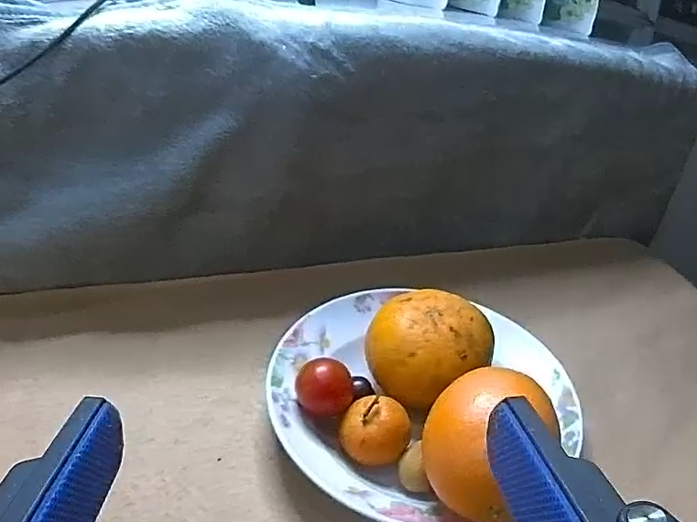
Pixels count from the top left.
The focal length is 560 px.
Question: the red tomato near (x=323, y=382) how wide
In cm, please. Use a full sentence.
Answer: The width of the red tomato near (x=323, y=382) is 2.9 centimetres.

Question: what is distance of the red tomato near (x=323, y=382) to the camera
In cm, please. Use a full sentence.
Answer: From where the picture was taken, the red tomato near (x=323, y=382) is about 27.9 centimetres away.

